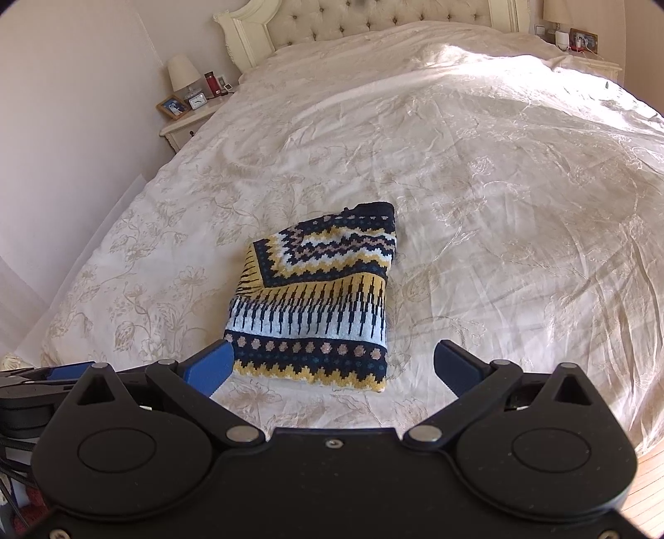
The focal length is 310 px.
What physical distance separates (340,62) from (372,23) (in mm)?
445

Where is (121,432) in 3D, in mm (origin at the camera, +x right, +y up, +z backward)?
(-46, -34, -48)

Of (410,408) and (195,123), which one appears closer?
(410,408)

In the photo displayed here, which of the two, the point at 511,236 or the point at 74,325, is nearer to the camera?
the point at 511,236

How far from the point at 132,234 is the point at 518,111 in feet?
3.12

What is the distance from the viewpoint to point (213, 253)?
19.98 inches

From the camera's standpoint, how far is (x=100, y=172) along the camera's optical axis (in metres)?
1.16

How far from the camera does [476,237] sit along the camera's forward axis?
379mm

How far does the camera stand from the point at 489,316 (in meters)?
0.31

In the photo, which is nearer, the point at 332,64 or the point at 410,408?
the point at 410,408

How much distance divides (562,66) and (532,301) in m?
1.01

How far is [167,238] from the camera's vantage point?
58.4cm

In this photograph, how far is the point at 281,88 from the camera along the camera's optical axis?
104.0cm

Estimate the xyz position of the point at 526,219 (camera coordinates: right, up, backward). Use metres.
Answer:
(0.267, 0.078, -0.372)

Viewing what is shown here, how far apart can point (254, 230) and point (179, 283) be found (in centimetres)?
16.0

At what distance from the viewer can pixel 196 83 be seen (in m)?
1.45

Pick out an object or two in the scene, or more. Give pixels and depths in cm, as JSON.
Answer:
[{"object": "tufted headboard", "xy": [373, 20], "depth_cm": 115.7}, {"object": "bed", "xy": [498, 165], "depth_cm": 45.4}]

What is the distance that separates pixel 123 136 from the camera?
128.2cm
